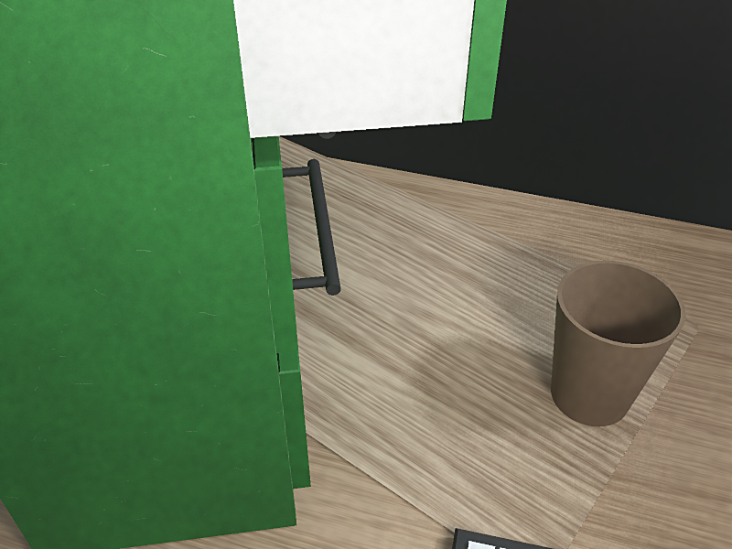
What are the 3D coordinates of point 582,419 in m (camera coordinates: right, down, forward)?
(0.156, 0.105, 0.528)

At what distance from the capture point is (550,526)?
1.551 feet

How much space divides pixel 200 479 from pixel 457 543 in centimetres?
16.2

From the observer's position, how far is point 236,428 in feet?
1.301

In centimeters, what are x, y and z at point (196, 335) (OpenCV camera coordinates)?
(-8.0, 2.9, 34.5)

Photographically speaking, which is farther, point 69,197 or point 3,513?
point 3,513

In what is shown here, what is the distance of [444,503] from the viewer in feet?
1.591

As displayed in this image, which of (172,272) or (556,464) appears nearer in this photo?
(172,272)

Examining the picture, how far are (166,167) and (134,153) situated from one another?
13 millimetres

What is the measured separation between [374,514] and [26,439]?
221 millimetres

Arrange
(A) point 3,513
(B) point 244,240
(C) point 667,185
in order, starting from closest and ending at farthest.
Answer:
1. (B) point 244,240
2. (A) point 3,513
3. (C) point 667,185

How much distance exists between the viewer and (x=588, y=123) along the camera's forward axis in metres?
1.047

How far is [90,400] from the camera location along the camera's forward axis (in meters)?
0.364

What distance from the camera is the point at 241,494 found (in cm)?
44.0

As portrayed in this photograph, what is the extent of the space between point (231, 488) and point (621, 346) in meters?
0.254

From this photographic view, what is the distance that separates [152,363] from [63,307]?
5.2 centimetres

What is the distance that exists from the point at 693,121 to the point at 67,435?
2.991ft

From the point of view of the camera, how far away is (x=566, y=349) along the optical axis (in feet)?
1.617

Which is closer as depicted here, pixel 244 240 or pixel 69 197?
pixel 69 197

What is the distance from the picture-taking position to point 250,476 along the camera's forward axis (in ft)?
1.406

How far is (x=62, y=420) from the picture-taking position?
1.219ft

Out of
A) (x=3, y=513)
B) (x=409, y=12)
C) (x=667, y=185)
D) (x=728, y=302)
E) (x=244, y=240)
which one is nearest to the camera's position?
(x=409, y=12)

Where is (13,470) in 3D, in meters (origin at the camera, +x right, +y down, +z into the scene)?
(-0.190, 0.106, 0.393)
